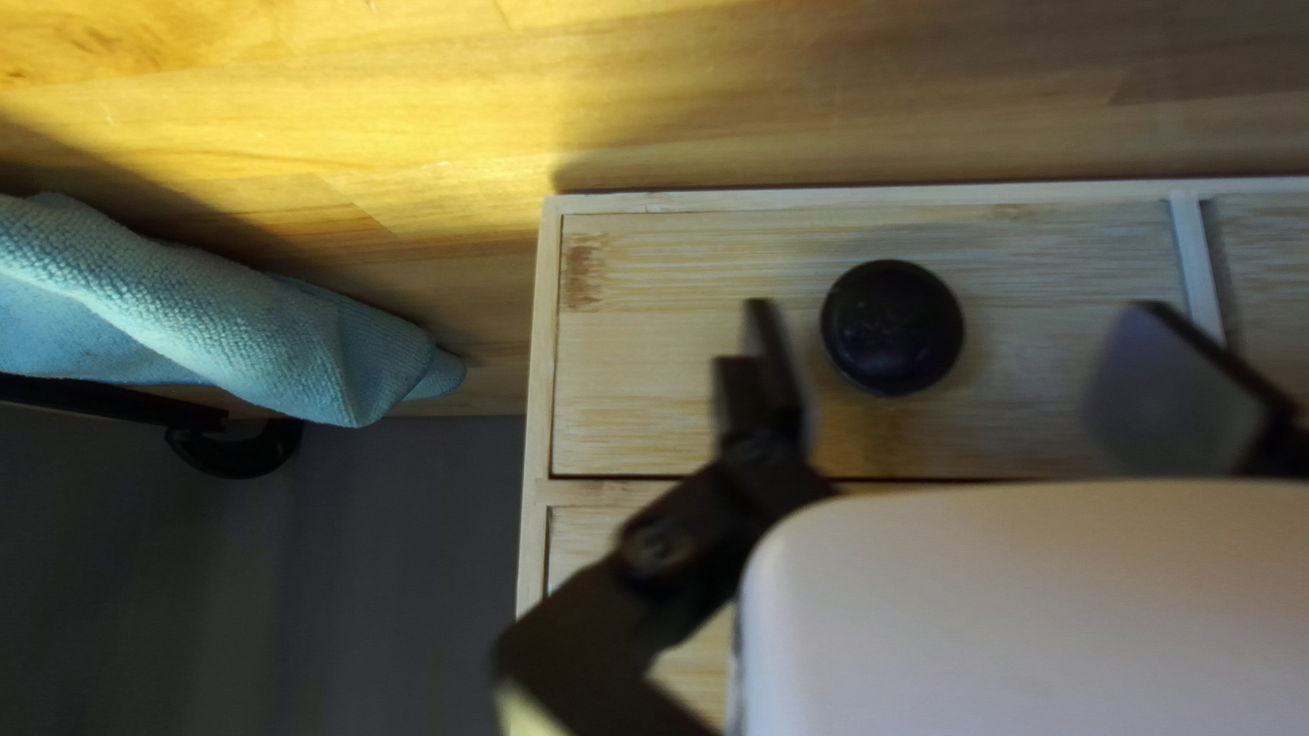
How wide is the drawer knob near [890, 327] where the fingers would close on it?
30 mm
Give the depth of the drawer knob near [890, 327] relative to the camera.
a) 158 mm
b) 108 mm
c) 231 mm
a) 158 mm
